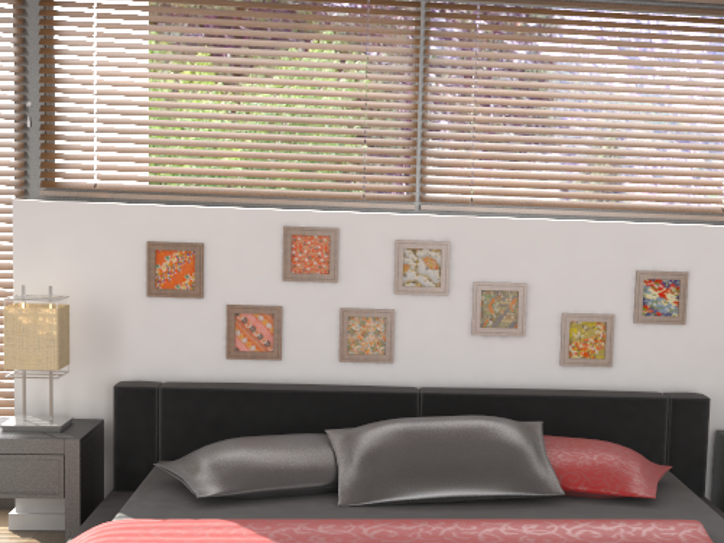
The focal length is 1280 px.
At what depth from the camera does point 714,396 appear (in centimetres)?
479

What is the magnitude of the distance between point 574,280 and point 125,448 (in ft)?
5.71

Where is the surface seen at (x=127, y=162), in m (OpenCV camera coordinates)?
(-0.87, -0.41, 5.01)

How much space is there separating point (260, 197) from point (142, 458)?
3.67ft

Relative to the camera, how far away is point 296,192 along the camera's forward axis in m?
5.04

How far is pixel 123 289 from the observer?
4.78 meters

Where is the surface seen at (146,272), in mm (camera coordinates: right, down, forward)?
(-771, 7, 4770)

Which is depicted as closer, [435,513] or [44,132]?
[435,513]

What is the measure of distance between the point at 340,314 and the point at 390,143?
72cm

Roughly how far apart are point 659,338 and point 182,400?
1.78 m

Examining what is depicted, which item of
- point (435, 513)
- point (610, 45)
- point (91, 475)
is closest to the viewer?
point (435, 513)

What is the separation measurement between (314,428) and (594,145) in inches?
61.6

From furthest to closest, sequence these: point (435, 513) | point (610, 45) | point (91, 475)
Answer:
point (610, 45) → point (91, 475) → point (435, 513)

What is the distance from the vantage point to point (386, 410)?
4.61m

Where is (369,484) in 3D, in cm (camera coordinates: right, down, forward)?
(2, 66, 396)

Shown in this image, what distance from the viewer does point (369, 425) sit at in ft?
13.8

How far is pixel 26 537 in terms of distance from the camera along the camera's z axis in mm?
4702

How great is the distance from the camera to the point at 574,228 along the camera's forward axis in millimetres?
4760

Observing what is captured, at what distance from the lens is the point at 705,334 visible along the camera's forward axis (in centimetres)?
478

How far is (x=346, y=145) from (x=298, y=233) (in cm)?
51

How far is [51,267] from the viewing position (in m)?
4.77

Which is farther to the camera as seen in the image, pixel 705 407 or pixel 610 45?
pixel 610 45

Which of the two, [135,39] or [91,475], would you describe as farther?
[135,39]
